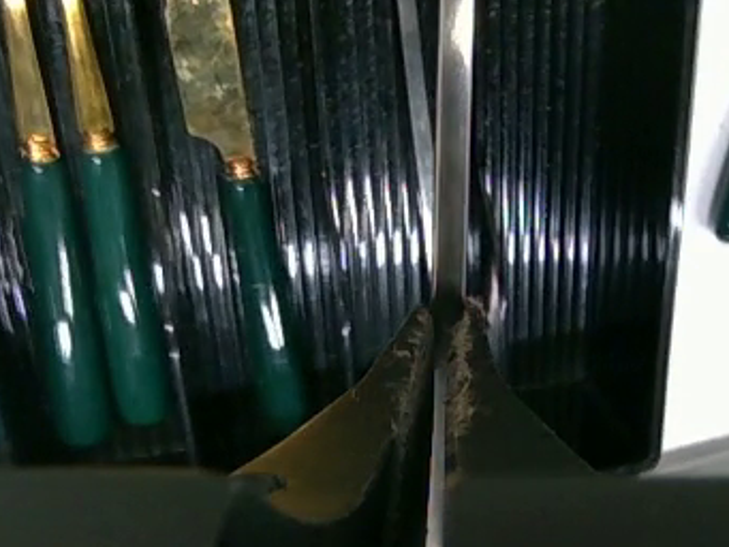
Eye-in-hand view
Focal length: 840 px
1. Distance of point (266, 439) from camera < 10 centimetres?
No
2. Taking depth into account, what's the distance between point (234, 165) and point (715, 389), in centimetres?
My estimate is 19.5 centimetres.
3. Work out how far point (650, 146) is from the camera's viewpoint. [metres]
I'd estimate 0.216 metres.
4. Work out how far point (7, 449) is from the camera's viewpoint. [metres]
Its depth is about 0.238 metres.
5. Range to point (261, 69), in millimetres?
It's roughly 220 millimetres from the lens.
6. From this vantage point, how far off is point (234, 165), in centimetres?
It's roughly 22.7 centimetres from the lens.
